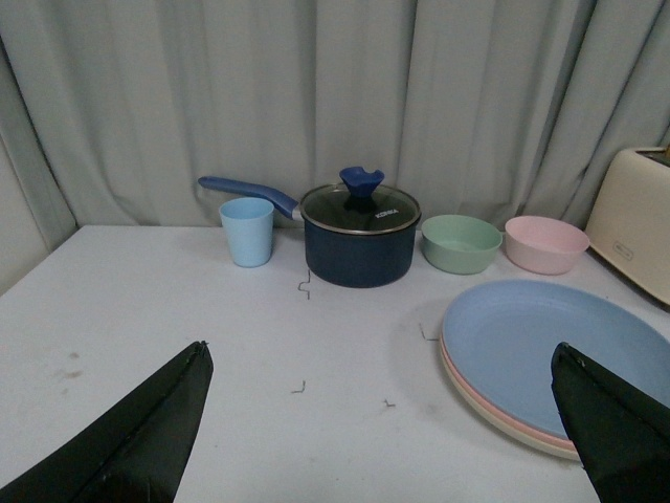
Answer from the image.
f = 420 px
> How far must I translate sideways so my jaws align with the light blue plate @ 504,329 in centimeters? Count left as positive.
-18.8
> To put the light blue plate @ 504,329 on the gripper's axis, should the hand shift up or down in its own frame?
down
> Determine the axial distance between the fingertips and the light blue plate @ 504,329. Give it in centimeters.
29.9
